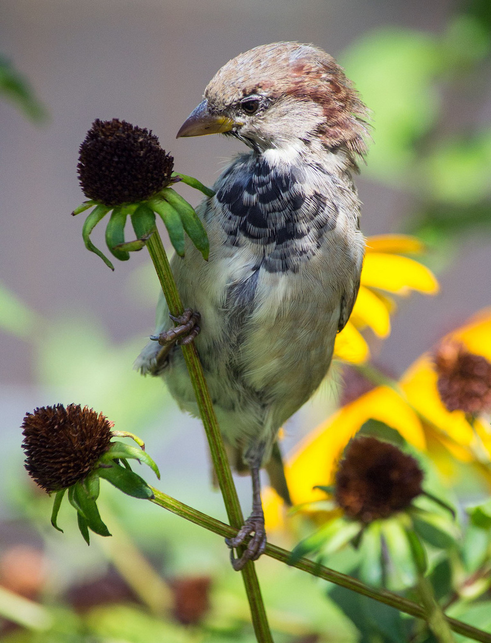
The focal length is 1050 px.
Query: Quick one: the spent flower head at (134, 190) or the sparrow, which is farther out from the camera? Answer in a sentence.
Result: I think the sparrow.
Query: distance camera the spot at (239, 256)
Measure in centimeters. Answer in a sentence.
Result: The camera is 21.9 centimetres from the spot at (239, 256).
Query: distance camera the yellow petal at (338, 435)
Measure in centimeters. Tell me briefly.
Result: About 25.1 centimetres.
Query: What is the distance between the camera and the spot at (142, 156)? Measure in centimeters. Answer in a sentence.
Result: The camera is 18.1 centimetres from the spot at (142, 156).
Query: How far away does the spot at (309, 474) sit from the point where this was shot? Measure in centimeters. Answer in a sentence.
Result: I'd say 24.9 centimetres.
